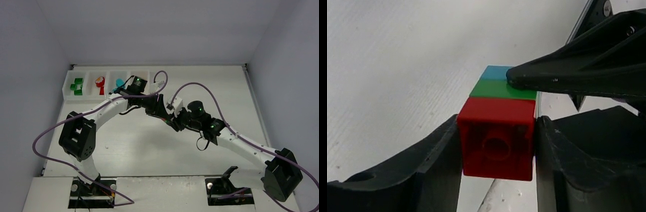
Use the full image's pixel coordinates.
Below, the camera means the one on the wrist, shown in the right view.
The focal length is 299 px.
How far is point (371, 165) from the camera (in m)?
0.253
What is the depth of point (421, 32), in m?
0.270
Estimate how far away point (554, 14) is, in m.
0.430
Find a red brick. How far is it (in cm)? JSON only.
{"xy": [496, 160], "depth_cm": 12.9}
